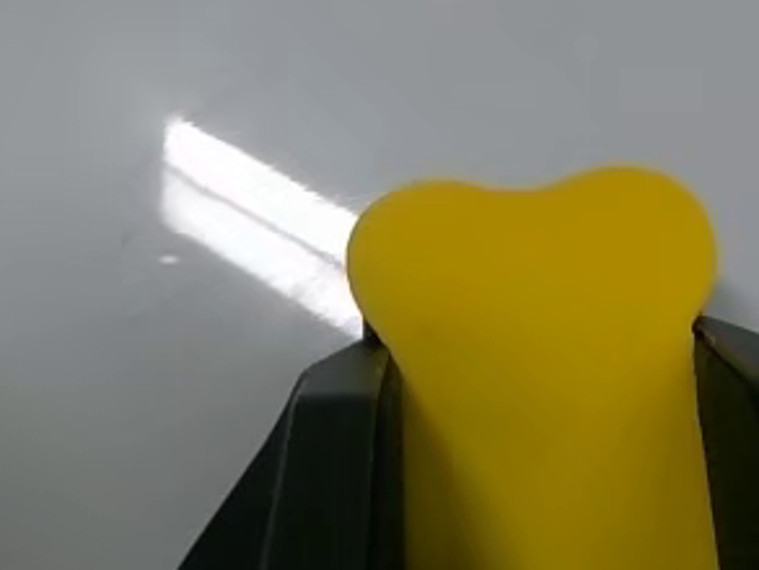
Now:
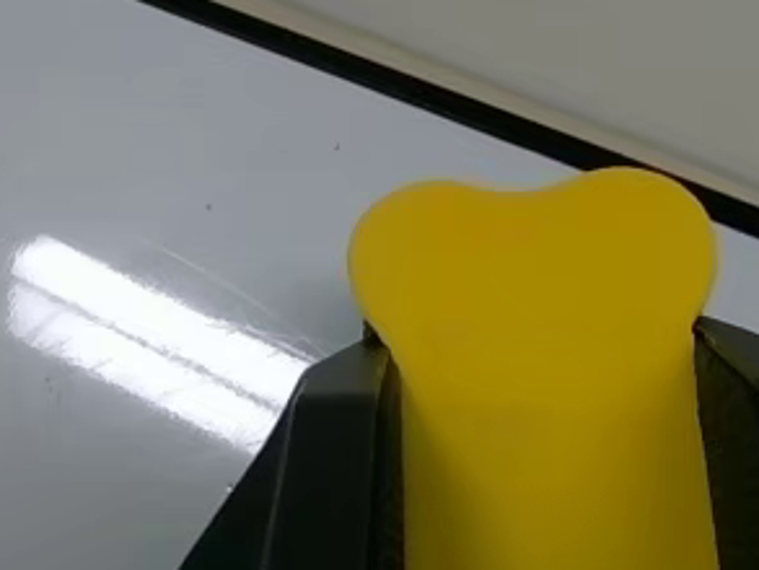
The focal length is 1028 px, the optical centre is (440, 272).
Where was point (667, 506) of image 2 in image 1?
moved
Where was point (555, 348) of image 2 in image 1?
moved
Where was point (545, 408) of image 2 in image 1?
moved
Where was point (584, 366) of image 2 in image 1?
moved
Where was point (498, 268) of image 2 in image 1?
moved
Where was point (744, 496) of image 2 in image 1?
on the gripper
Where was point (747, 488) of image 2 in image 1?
on the gripper
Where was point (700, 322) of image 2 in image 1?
on the gripper
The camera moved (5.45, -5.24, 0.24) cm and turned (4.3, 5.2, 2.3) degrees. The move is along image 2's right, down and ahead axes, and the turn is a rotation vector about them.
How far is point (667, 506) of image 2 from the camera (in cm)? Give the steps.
Same point in image 1: it moved, so can't triangulate
Depth by eye ≈ 9.1 cm
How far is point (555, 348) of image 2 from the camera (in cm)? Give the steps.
Same point in image 1: it moved, so can't triangulate
Depth by eye ≈ 9.8 cm
